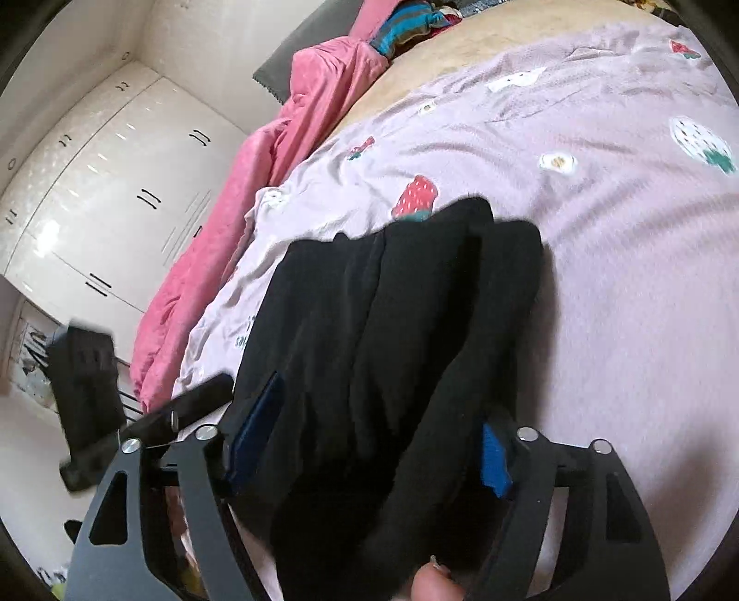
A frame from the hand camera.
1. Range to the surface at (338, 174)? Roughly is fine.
The depth is 45 centimeters.
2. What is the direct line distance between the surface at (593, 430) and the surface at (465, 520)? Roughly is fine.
About 7 centimeters, straight-line.
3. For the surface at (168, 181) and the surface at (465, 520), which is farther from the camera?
The more distant is the surface at (168, 181).
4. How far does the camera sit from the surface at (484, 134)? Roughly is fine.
I'd say 23 centimeters.
